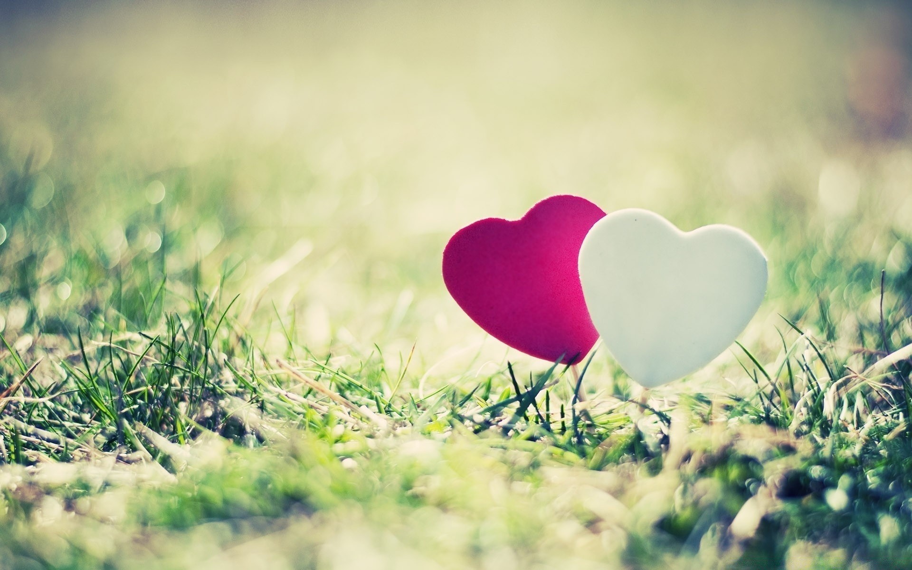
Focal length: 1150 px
Let's figure out how wide the white heart at (669, 291) is. Answer in cm. -> 3.9
Please tell me how long the dry grass blade at (335, 396) is. Answer in cm. -> 2.9
Test: the pink heart at (527, 277) width greater than 7.9 cm? -> no
I'd like to know the width of the dry grass blade at (335, 396). Answer in cm. -> 0.2
